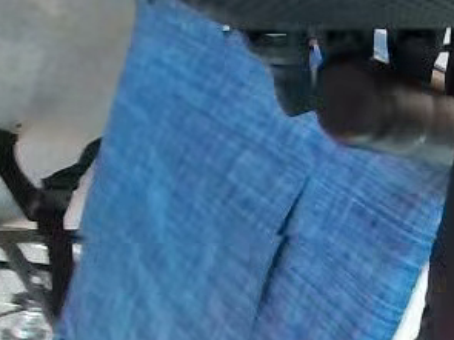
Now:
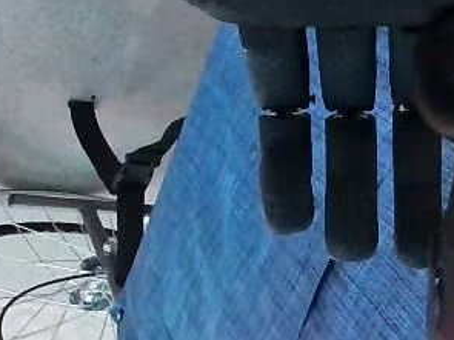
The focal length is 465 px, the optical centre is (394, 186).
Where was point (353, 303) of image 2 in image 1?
[298, 291]
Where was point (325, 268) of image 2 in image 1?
[270, 265]
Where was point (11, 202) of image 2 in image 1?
out of view
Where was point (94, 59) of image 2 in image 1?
out of view
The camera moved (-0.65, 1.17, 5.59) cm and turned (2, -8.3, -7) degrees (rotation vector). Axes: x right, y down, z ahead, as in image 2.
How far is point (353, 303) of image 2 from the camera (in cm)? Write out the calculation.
Same point in image 1: (298, 291)
Lens distortion: small
With the camera's turn undone = (298, 291) rotated by (-2, 8.3, 7) degrees = (353, 297)
Disparity in y = 297 - 303 = -6 px, too small to triangulate
Depth ≈ 35.4 cm
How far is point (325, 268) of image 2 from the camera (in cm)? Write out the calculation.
Same point in image 1: (270, 265)
Lens distortion: small
With the camera's turn undone = (270, 265) rotated by (-2, 8.3, 7) degrees = (330, 268)
Disparity in x = 330 - 325 = 5 px, too small to triangulate
Depth ≈ 38.2 cm
